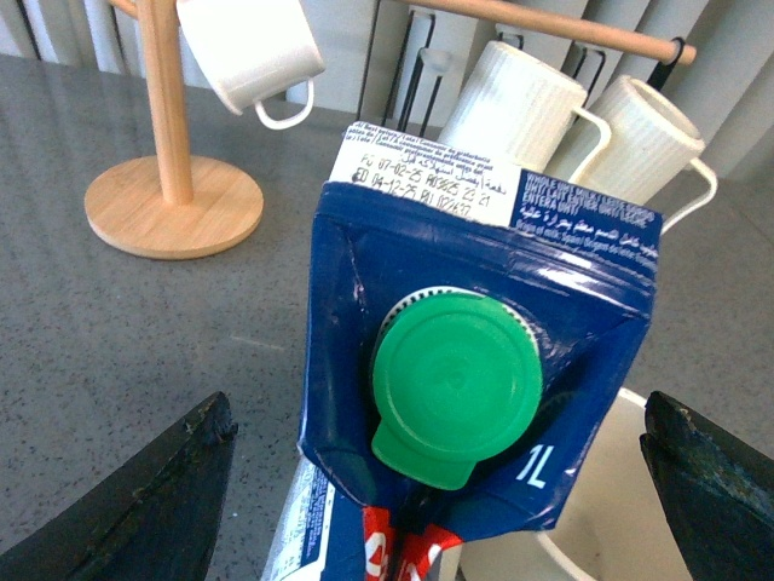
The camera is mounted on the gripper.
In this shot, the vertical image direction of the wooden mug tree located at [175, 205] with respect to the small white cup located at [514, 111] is down.
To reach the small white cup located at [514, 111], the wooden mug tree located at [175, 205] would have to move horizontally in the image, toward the right.
